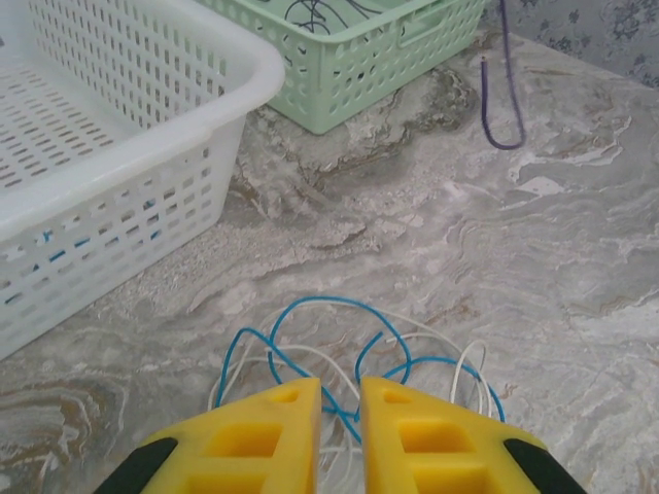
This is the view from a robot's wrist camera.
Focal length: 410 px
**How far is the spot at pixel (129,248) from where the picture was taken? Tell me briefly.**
The spot at pixel (129,248) sits 0.196 m from the camera.

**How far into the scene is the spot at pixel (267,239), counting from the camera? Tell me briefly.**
Seen from the camera, the spot at pixel (267,239) lies at a depth of 0.253 m.

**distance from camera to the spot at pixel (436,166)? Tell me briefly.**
In this image, the depth of the spot at pixel (436,166) is roughly 0.307 m.

